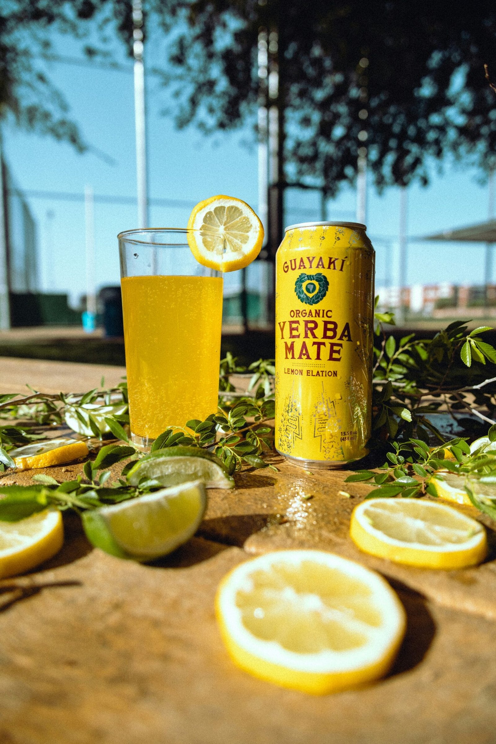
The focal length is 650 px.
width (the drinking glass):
2.5 inches
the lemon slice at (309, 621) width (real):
2.8 inches
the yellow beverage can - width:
2.3 inches
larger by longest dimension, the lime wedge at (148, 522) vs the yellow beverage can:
The yellow beverage can
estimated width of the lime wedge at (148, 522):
1.1 inches
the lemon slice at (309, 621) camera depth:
9.5 inches
